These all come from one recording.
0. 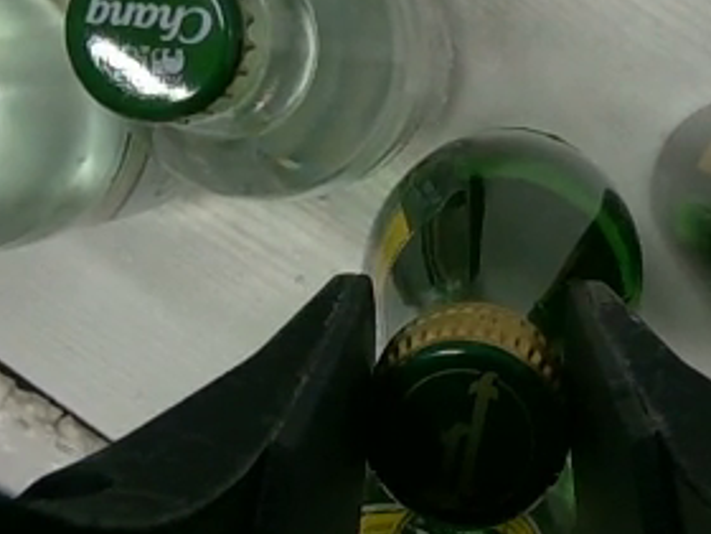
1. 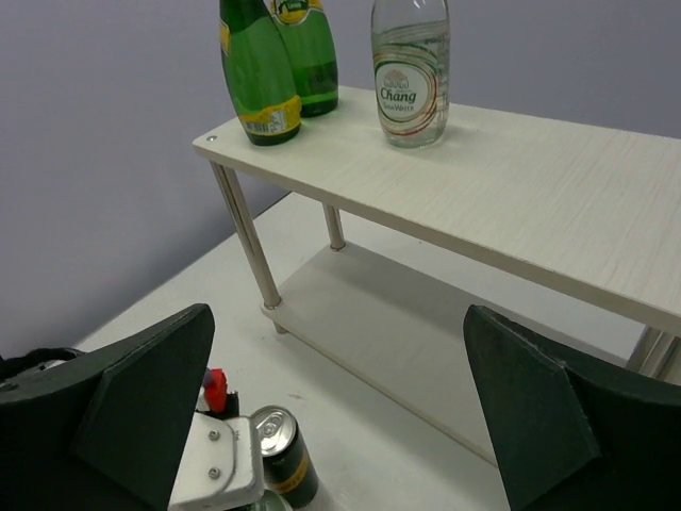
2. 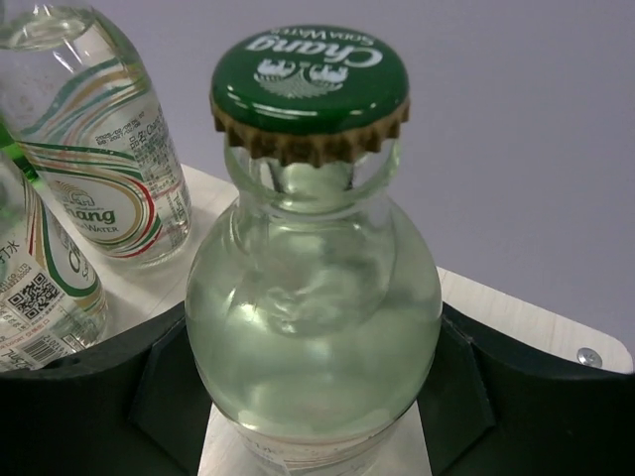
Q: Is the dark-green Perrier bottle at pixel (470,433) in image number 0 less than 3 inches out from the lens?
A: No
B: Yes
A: A
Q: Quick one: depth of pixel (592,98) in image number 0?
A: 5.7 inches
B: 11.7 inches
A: B
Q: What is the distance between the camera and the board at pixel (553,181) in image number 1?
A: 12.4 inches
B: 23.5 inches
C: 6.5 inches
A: A
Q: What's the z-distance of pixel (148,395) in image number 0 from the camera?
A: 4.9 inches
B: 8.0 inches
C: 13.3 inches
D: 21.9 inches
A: C
